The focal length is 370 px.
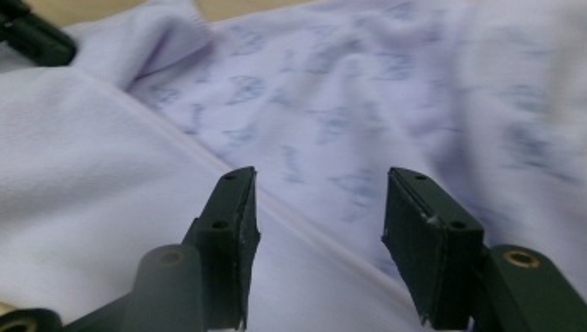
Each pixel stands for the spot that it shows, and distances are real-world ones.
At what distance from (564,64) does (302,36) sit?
168 mm

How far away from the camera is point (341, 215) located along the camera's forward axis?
0.19m

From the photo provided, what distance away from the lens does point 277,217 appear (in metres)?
0.18

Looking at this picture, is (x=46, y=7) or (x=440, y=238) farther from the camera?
(x=46, y=7)

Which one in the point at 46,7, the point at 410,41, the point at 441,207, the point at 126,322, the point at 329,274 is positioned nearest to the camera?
the point at 126,322

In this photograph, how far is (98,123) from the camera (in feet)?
0.70

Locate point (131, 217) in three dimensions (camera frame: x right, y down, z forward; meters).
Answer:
(-0.087, 0.027, 0.193)

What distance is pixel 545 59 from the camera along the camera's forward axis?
0.694 ft

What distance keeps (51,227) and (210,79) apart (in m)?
0.14

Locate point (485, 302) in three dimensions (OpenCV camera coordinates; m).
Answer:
(0.036, 0.025, 0.067)

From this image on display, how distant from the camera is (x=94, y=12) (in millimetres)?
361

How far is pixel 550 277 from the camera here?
61mm

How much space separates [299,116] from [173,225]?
9.9 cm

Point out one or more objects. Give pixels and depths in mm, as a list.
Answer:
- cloth [61, 166]: 202 mm

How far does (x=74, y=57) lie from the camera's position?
275 mm

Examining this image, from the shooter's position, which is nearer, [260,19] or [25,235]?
[25,235]

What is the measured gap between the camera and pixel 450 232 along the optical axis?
0.227ft

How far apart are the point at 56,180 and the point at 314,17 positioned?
0.21 metres
